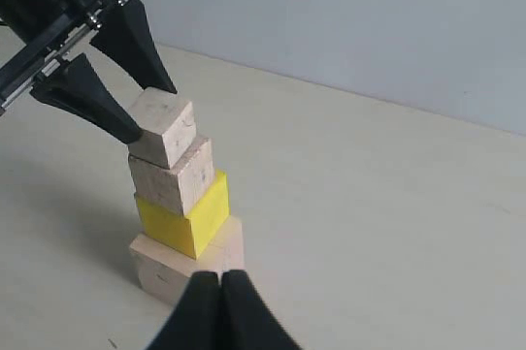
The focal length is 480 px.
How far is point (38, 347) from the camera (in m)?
0.483
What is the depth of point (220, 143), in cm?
67.7
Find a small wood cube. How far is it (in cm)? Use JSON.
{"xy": [164, 114], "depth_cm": 34.9}
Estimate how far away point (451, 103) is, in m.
0.655
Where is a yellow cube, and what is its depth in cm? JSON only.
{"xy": [188, 235], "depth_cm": 41.3}
